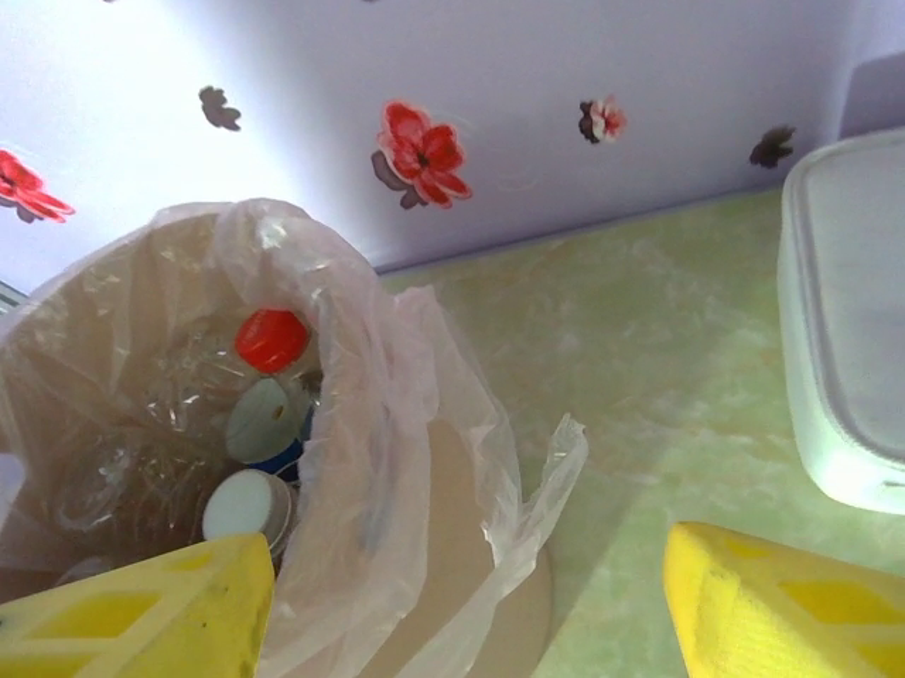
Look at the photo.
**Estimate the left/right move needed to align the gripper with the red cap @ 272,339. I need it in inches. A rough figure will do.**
3 inches left

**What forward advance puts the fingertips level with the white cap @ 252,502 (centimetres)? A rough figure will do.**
~12 centimetres

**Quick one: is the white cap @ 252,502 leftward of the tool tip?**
yep

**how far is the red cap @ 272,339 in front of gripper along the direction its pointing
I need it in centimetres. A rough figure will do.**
~15 centimetres

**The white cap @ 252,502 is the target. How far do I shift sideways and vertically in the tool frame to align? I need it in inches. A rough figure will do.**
4 inches left, 4 inches down

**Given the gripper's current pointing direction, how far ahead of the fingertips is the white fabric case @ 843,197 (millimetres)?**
~268 millimetres

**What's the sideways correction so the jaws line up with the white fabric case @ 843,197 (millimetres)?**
233 millimetres right

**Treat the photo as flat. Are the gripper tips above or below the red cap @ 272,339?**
below

